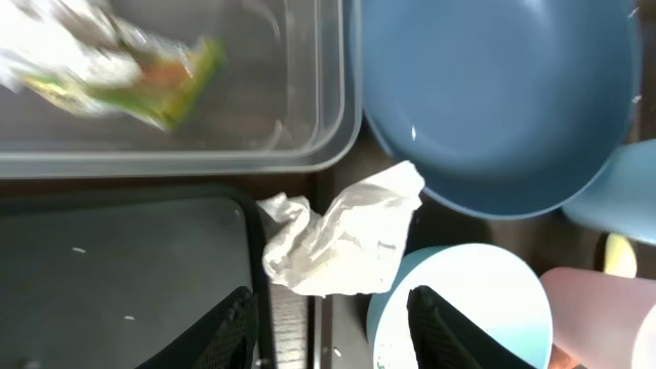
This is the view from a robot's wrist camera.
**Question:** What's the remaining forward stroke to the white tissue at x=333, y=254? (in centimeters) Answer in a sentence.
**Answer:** The gripper's remaining advance to be level with the white tissue at x=333, y=254 is 5.0 centimeters.

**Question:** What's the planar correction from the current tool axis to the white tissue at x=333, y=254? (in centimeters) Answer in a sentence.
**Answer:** In the gripper's own frame, pointing the fingers straight at the white tissue at x=333, y=254 calls for a shift of 0.2 centimeters to the right and 2.2 centimeters down.

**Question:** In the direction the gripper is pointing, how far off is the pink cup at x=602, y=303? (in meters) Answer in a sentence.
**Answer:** The axial distance from the jaws to the pink cup at x=602, y=303 is 0.081 meters.

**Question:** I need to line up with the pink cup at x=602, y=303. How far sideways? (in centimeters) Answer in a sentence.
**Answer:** The horizontal offset in the image from the tool tip to the pink cup at x=602, y=303 is 16.9 centimeters to the right.

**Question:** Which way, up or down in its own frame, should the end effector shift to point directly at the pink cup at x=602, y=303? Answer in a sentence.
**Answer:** For pointing at the pink cup at x=602, y=303, the required vertical shift in the gripper frame is down.

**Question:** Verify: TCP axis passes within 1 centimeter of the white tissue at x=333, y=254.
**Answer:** no

